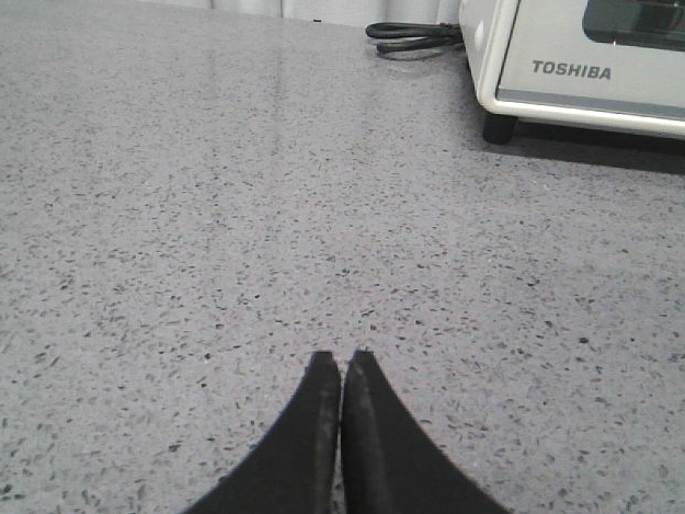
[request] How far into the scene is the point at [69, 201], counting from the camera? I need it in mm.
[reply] Maybe 251 millimeters.
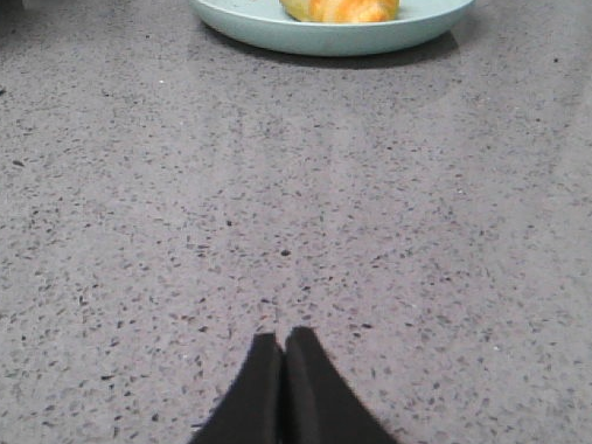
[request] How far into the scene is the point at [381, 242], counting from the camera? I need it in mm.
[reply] Maybe 214 millimeters.
